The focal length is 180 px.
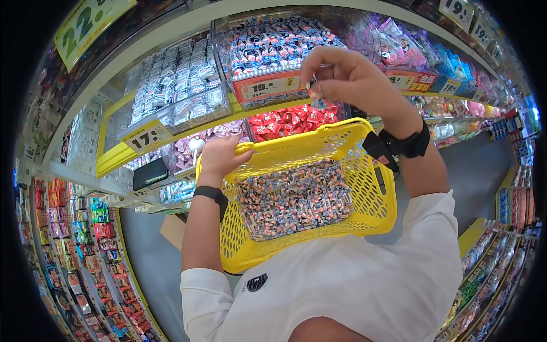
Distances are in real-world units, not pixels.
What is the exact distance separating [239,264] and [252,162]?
28.4 cm

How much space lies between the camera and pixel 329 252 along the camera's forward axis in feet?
0.83

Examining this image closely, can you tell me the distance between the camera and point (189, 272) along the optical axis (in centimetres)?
23.7

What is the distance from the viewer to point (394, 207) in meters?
0.37

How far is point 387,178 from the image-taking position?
0.40m

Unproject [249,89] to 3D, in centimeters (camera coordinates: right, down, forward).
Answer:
(-4.6, -13.3, 23.7)

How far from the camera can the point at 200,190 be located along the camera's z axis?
0.37 m

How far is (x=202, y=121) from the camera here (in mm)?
294

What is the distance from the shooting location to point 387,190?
40.0 cm

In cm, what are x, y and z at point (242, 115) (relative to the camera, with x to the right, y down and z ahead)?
(-7.3, -11.9, 31.5)

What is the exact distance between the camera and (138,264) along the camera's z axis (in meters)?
1.40

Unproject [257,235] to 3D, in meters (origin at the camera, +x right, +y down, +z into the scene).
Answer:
(-0.079, 0.200, 0.583)

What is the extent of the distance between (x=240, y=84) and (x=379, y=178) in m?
0.42

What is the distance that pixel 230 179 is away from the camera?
1.838 feet
